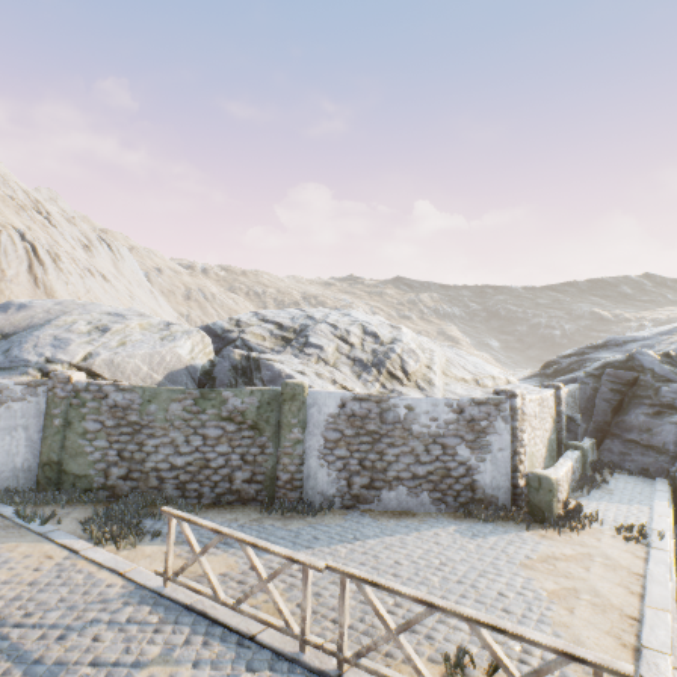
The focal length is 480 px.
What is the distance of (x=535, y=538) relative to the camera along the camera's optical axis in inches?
464

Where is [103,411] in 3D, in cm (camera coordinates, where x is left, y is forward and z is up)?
(633, 1320, -191)

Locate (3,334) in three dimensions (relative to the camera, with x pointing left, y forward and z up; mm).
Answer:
(12377, 17723, 197)

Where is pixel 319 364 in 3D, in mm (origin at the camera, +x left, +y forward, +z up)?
(752, 18986, -942)

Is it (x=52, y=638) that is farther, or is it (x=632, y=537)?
(x=632, y=537)

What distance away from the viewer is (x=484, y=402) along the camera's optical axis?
1350 cm

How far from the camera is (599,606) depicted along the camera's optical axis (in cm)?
876

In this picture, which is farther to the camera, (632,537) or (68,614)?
(632,537)

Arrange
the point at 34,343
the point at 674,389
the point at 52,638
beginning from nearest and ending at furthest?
the point at 52,638 < the point at 34,343 < the point at 674,389

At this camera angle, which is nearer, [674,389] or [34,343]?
[34,343]

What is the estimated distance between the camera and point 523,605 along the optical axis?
868 cm

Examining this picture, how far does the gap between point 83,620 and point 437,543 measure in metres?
6.95

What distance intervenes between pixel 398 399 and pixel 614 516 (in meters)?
6.54

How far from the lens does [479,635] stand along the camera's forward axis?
225 inches

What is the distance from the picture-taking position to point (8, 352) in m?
15.2

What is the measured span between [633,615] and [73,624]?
8.69 meters

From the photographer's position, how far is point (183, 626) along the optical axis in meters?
7.57

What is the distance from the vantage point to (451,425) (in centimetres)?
1347

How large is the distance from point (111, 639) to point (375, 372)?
47.1 feet

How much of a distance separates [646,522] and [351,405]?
25.1ft

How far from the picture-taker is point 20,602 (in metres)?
7.99

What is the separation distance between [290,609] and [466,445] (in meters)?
6.90

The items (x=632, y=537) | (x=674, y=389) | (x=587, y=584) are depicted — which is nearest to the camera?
(x=587, y=584)
